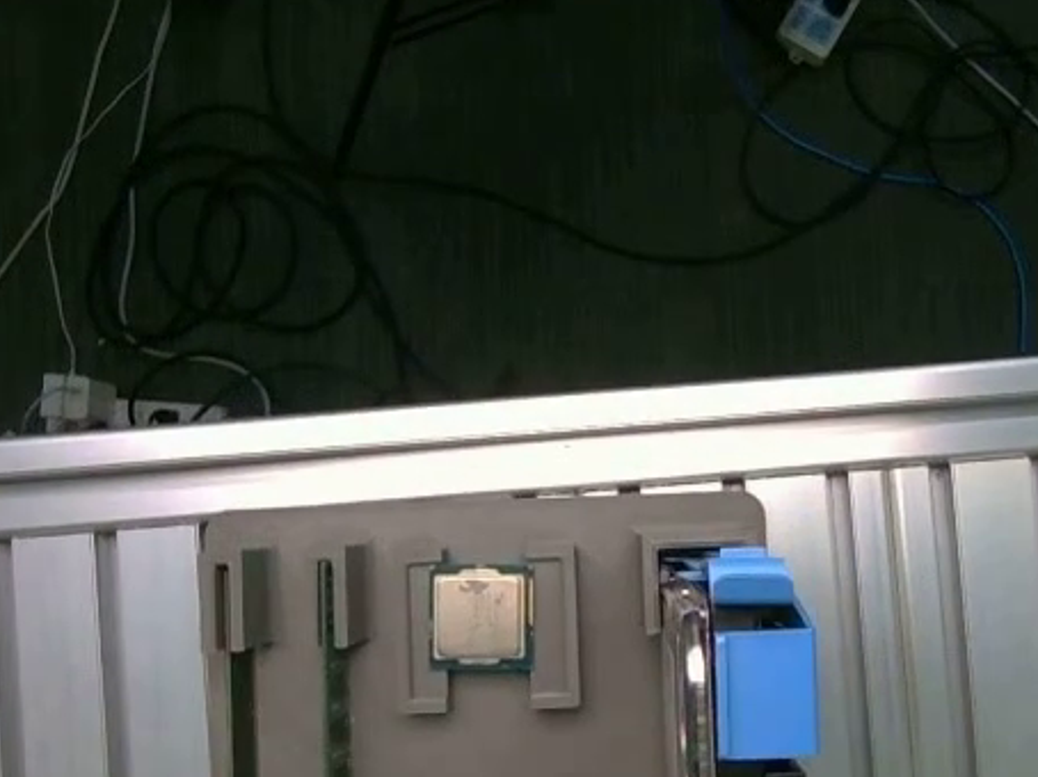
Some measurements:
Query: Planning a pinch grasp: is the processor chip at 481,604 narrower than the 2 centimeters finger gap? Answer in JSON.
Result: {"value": false}
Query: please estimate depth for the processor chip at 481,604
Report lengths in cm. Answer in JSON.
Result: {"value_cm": 31.9}
